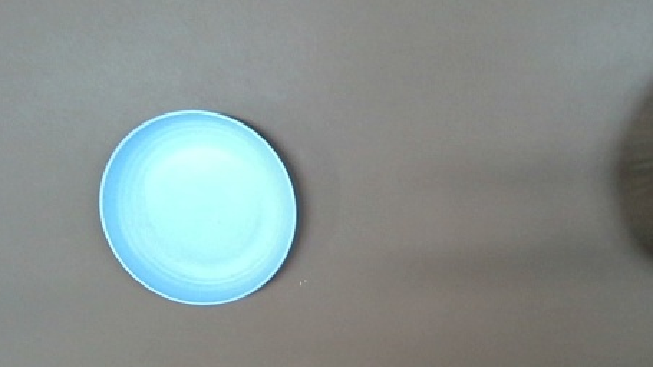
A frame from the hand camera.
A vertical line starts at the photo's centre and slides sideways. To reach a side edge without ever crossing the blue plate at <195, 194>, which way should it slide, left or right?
right
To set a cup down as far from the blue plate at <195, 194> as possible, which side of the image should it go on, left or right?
right
